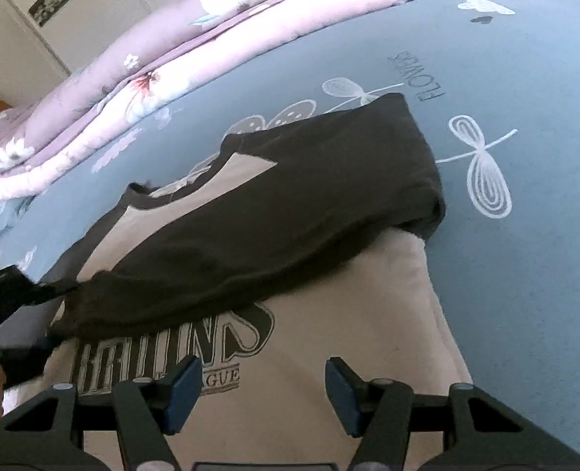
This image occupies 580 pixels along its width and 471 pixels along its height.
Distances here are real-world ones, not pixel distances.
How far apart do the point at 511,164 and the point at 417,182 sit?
0.082 metres

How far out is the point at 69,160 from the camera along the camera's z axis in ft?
2.783

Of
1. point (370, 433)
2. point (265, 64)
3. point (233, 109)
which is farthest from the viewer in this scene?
point (265, 64)

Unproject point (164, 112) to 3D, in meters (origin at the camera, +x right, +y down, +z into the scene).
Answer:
(-0.260, -0.267, 0.713)

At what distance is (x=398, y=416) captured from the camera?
0.241 feet

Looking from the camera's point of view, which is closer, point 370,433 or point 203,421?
point 370,433

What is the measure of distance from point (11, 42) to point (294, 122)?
7.934 ft

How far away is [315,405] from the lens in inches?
7.22

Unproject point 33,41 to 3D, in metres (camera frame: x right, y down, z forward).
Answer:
(-1.699, -1.414, 1.789)

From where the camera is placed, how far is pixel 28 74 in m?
1.715

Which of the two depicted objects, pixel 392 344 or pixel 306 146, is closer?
pixel 392 344

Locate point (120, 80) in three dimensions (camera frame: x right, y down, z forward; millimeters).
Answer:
(-381, -371, 729)

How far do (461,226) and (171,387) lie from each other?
0.203 metres

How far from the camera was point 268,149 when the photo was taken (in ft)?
1.256

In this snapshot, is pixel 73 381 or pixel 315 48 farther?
pixel 315 48

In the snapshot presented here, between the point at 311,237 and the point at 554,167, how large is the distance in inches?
7.75

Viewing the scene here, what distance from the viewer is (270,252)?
0.273m

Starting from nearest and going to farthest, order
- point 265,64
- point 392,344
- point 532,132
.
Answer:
point 392,344 < point 532,132 < point 265,64

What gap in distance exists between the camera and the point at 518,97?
0.284 meters

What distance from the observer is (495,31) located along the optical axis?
15.68 inches

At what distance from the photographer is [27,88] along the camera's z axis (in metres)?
1.696

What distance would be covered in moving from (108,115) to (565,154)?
0.876 m

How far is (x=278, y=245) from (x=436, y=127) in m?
0.177
